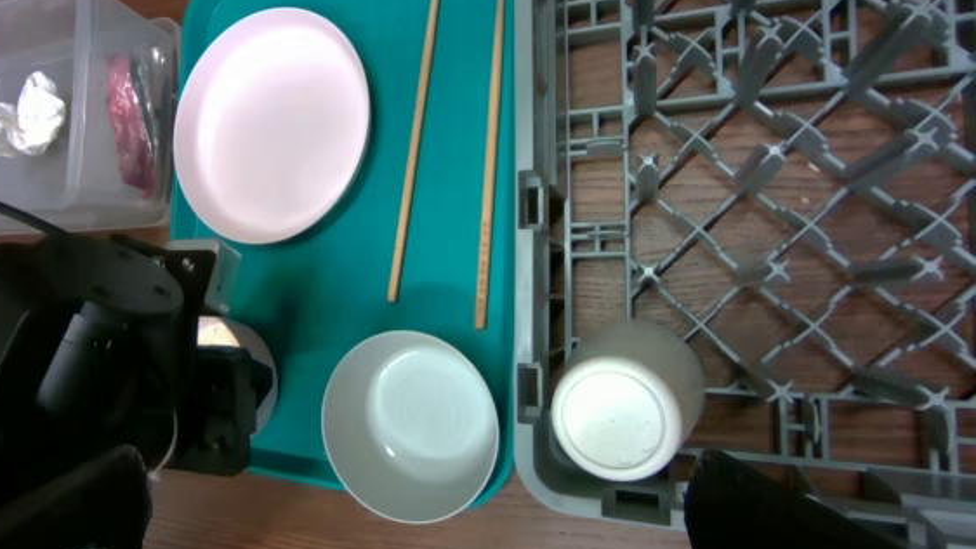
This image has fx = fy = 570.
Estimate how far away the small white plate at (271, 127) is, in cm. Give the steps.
Physical span: about 18.3 cm
Opposite edges: (271, 9), (271, 242)
Span in the image = 242 - 9 = 233 px
Depth = focal length * physical span / span in the image = 570 * 18.3 / 233 = 44.8 cm
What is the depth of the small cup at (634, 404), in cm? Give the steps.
Physical span: about 5.9 cm
Opposite edges: (566, 370), (690, 432)
Span in the image = sqrt((690 - 566)^2 + (432 - 370)^2) = 139 px
Depth = focal length * physical span / span in the image = 570 * 5.9 / 139 = 24.2 cm
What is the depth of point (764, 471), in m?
0.307
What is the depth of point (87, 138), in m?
0.409
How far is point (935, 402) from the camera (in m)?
0.224
